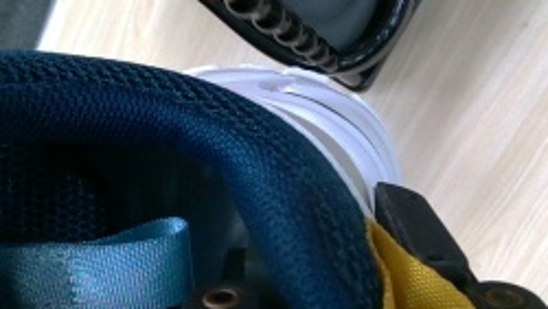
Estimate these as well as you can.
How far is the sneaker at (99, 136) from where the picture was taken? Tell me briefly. Around 8.3 centimetres.
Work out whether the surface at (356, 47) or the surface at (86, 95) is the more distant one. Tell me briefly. The surface at (356, 47) is more distant.
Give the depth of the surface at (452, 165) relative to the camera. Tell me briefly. It's 42.0 centimetres away.
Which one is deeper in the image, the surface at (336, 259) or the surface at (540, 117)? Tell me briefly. My answer is the surface at (540, 117).
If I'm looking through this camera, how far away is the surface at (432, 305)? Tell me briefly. Roughly 7.0 centimetres from the viewpoint.
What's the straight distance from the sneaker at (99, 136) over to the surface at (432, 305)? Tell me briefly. 6.1 centimetres or so.
